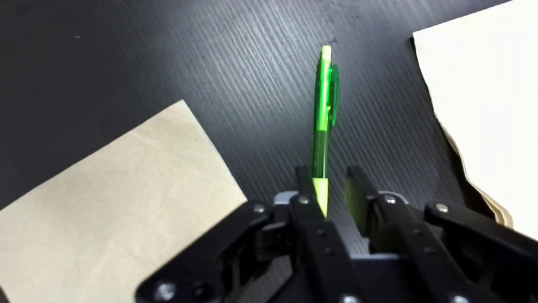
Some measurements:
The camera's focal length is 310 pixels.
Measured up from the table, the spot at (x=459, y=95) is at 0.0 inches.
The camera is 8.2 inches above the table.
